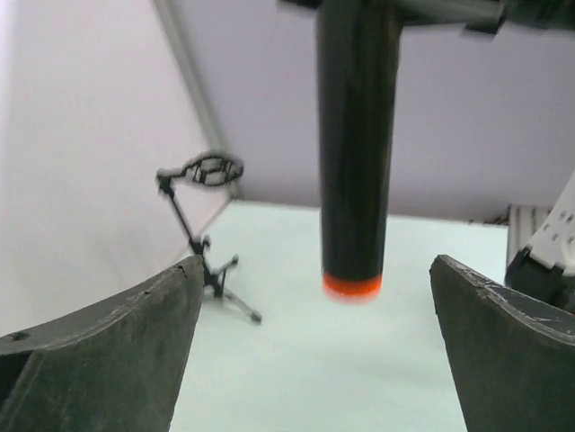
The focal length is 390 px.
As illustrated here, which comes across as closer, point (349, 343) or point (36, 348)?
point (36, 348)

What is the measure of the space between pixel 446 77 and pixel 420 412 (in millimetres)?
581

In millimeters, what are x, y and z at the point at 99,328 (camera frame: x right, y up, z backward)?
(-39, -24, -84)

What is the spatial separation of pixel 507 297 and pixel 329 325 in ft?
2.016

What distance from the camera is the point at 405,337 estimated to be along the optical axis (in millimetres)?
625

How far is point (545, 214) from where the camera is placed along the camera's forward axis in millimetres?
756

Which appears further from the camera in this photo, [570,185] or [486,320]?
[570,185]

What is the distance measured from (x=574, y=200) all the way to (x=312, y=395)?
0.457 m

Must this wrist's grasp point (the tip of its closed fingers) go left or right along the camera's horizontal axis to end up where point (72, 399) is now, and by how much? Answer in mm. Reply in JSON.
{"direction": "left", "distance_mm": 51}

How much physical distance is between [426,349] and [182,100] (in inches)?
30.48

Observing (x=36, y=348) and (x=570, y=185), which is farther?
(x=570, y=185)

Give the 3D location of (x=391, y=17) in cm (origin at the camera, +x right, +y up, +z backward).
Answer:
(3.9, 7.5, -14.2)

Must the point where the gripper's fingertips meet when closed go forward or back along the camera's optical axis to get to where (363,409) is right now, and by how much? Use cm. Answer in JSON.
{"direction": "forward", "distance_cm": 40.3}

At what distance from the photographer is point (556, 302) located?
480 mm

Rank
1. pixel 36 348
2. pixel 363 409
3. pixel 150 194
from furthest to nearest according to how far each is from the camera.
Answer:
pixel 150 194 → pixel 363 409 → pixel 36 348

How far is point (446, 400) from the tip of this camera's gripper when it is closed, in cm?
49.8

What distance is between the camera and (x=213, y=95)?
3.208 feet

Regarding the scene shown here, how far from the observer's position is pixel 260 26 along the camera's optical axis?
81.3 centimetres

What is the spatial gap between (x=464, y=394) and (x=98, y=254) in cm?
80.8

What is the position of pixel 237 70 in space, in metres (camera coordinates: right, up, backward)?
(-0.113, 0.335, -0.904)

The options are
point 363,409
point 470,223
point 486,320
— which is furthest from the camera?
point 470,223

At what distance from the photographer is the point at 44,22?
2.225 ft

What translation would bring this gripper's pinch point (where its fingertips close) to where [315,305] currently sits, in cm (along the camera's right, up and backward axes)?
(4.3, -14.9, -57.9)

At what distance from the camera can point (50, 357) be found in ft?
0.226

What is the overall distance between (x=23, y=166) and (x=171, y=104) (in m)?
0.356

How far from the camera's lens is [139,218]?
0.880 metres

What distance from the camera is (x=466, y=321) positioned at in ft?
0.360
